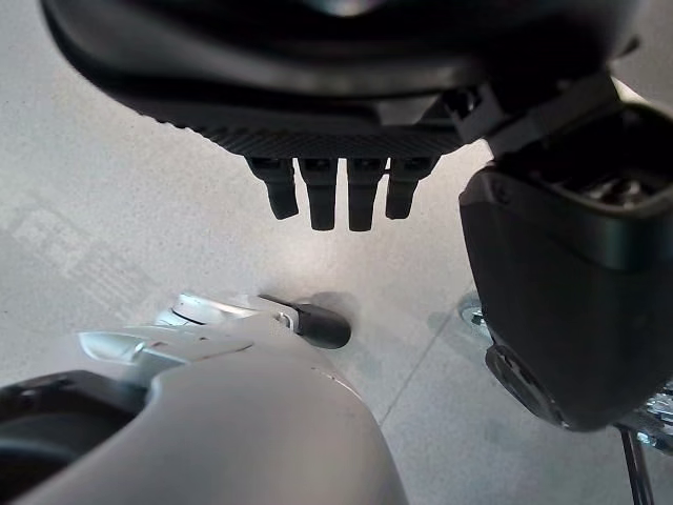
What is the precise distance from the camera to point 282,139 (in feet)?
0.224

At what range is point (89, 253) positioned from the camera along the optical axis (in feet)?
1.879

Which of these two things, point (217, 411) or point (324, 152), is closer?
point (324, 152)

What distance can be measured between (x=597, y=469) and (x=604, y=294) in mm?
827

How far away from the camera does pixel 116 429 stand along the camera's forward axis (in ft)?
0.361

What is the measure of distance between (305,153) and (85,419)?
11.5 cm

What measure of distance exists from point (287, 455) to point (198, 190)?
574 mm

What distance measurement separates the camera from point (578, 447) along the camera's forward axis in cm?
62.4

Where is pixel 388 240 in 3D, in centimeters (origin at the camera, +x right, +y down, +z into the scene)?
(6.8, -4.3, 59.2)

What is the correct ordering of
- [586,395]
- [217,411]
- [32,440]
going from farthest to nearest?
1. [217,411]
2. [32,440]
3. [586,395]

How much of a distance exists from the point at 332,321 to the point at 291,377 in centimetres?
35.0

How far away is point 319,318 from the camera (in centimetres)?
55.1

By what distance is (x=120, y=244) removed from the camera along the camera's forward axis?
1.892 ft

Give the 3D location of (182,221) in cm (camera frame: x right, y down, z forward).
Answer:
(-31.0, -7.7, 58.3)

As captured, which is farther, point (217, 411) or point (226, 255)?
point (226, 255)

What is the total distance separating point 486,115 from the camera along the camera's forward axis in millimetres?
77

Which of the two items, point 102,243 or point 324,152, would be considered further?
point 102,243

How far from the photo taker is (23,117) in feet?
1.877

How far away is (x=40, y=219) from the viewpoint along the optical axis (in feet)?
1.865

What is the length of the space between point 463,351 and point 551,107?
59.1 cm

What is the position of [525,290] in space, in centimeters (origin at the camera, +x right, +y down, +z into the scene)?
(3.5, 0.6, 6.5)

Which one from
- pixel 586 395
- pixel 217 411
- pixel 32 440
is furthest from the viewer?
pixel 217 411

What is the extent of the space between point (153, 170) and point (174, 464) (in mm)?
631
